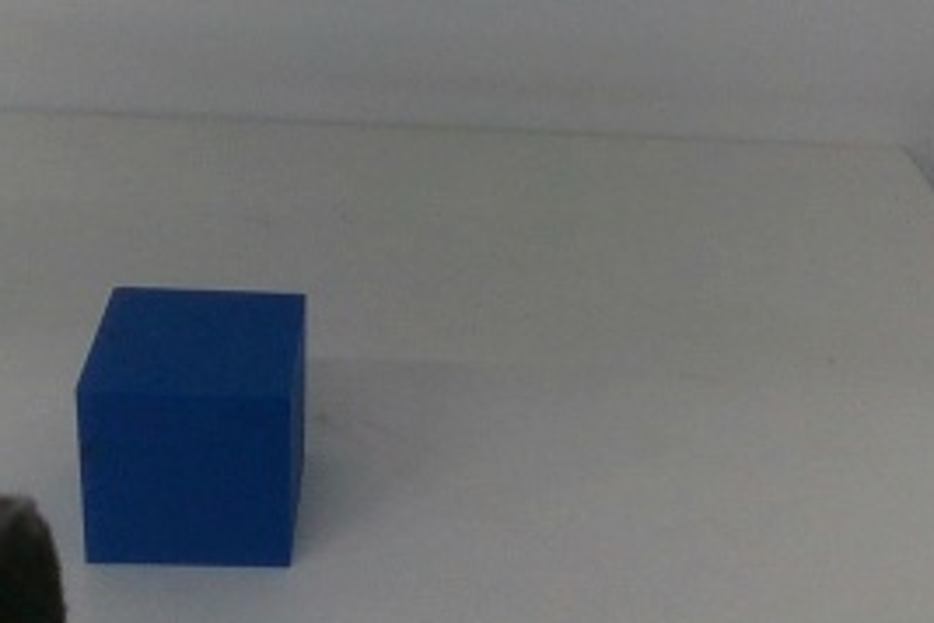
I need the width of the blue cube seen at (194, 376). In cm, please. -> I'd put it at 5.2 centimetres.
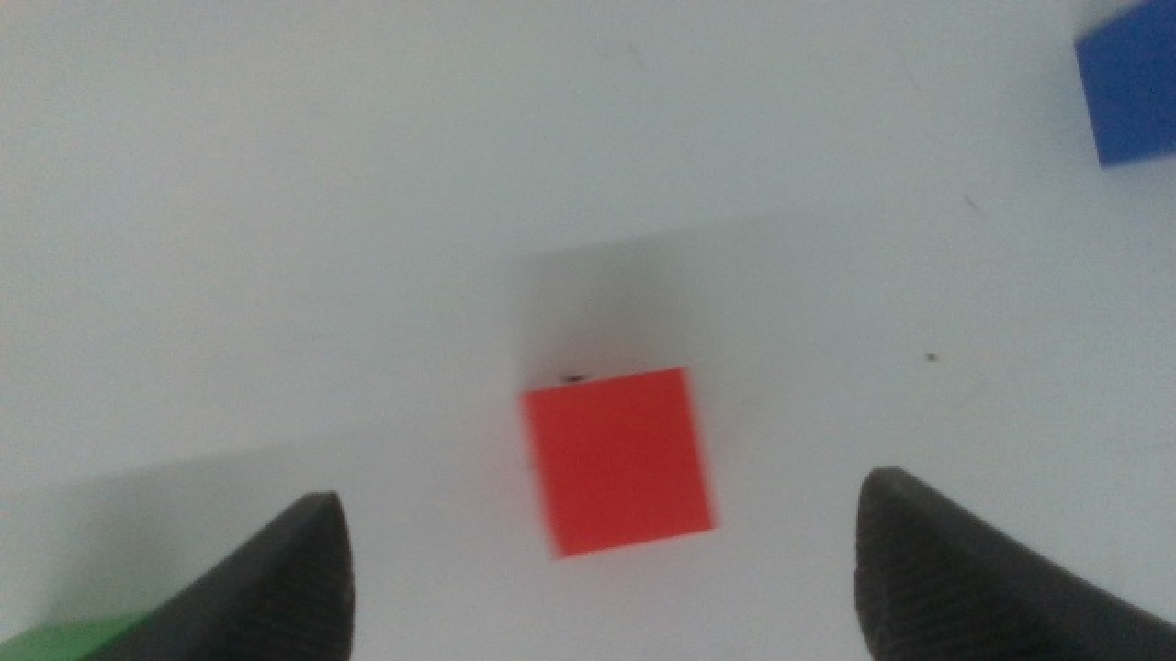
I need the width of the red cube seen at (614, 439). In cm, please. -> I'd put it at 4.8 centimetres.
